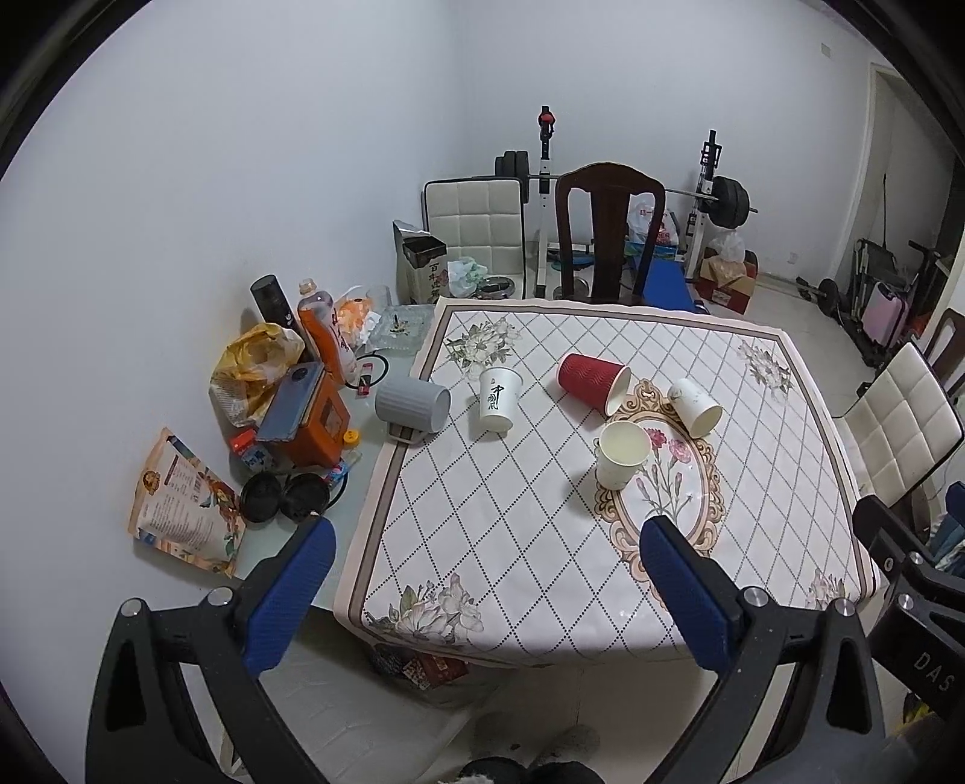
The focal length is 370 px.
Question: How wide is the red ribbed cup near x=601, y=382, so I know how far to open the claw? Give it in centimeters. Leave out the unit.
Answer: 7.7

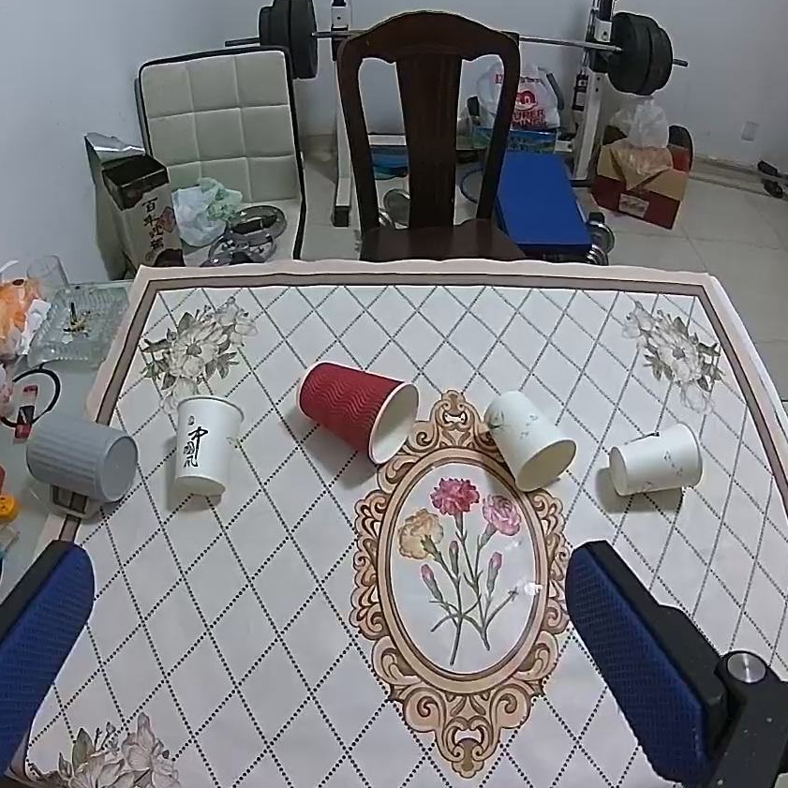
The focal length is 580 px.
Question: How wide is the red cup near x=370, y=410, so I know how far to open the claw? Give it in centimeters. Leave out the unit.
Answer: 7.4

